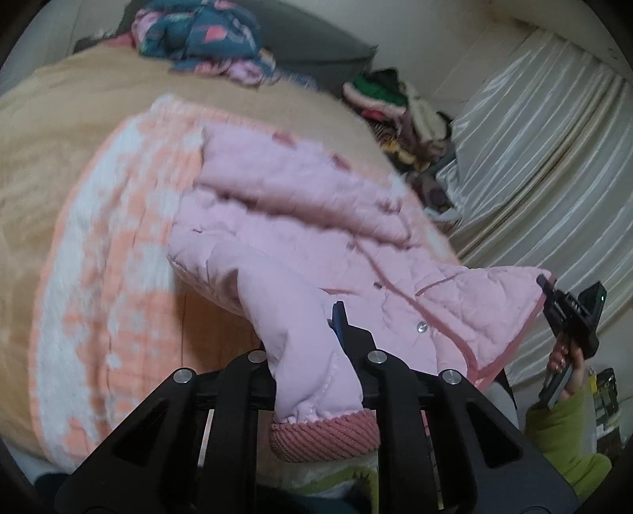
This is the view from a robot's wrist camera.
Input: Along the viewing direction, how far away is the pink jacket at (317, 222)?
Output: ~0.434 m.
Input: For this image, is the camera closer to the point at (366, 69) or not, when compared with the point at (160, 279)? (yes/no)
Output: No.
Input: Does the point at (111, 239) appear deeper in the image than the point at (332, 144)? (yes/no)
Output: No.
Input: How far from the camera would you say the point at (265, 393) is?
Output: ~0.068 m.
